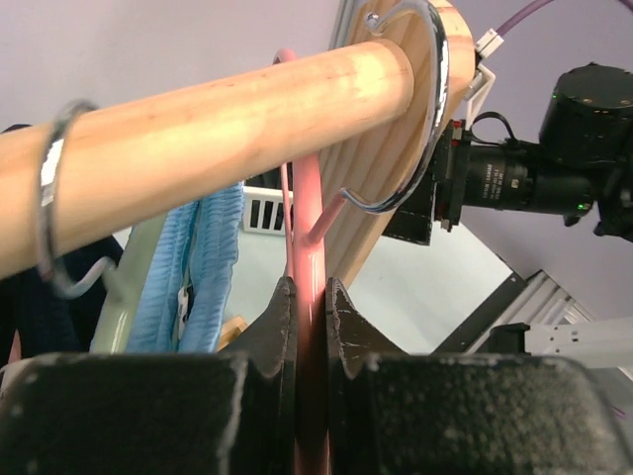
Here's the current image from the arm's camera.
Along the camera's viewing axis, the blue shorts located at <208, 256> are 25.1 cm out.
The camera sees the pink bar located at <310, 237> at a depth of 13.2 cm.
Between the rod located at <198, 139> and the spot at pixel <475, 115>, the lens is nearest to the rod located at <198, 139>.
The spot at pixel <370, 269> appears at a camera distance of 78.0 cm.
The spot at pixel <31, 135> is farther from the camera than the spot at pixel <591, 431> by 4.6 cm.
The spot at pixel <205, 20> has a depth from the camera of 73.2 cm.
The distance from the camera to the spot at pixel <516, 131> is 77.0 cm.
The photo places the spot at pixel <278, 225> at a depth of 72.6 cm.
